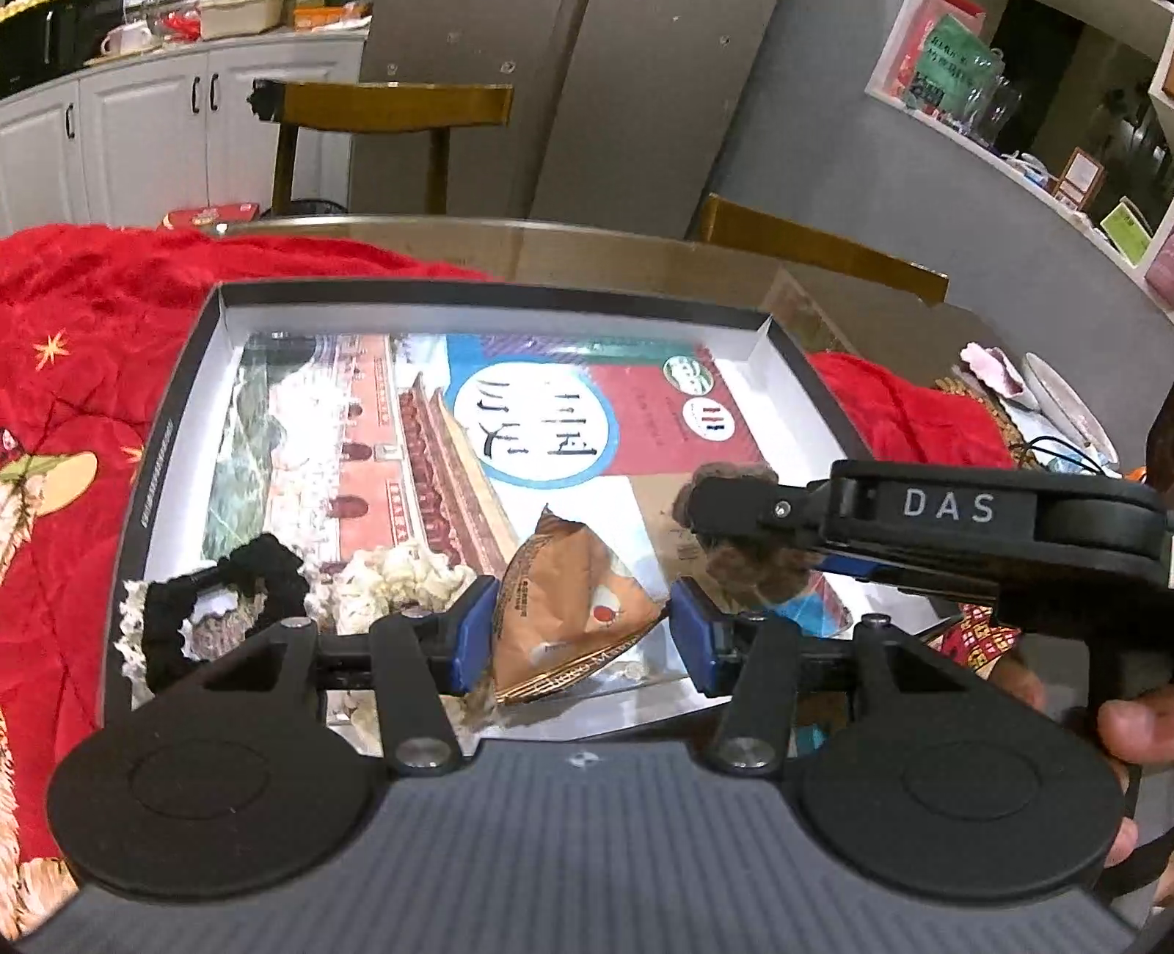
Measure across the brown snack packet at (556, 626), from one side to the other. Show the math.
Actual size ≈ 3.5 cm
Edges: (503, 576), (600, 668)
Size in the image = sqrt((600 - 503)^2 + (668 - 576)^2) = 134 px
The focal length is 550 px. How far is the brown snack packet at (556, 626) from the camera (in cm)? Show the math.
Distance = focal length * actual size / size in the image = 550 * 3.5 / 134 = 14.4 cm
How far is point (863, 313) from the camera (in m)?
0.527
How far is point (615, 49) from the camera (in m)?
0.986
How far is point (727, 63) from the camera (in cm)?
106.7
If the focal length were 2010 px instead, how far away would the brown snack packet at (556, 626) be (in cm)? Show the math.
Distance = focal length * actual size / size in the image = 2010 * 3.5 / 134 = 52.5 cm
